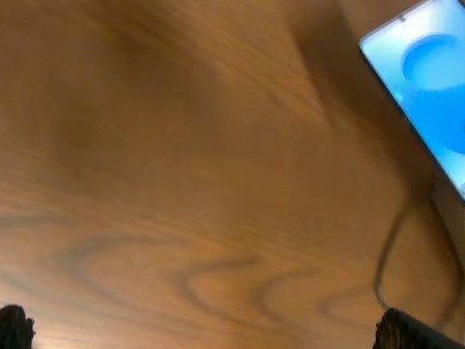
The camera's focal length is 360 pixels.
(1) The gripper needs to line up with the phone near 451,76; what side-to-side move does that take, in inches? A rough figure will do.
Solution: Estimate: 7 in right.
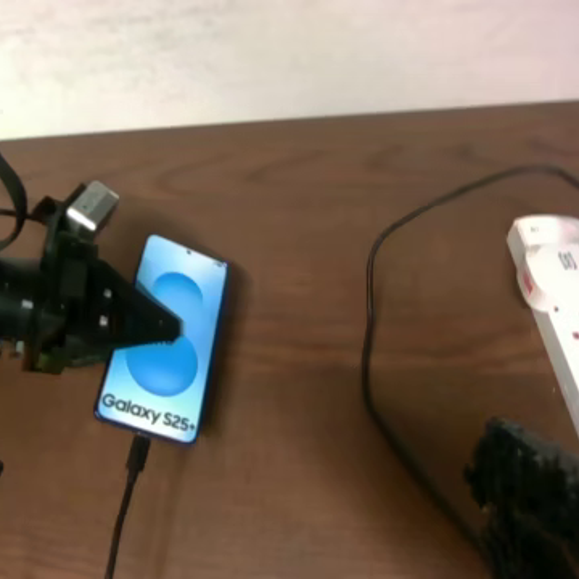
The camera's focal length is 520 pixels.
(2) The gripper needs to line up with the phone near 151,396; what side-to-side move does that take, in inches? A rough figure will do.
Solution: Estimate: 2 in left.
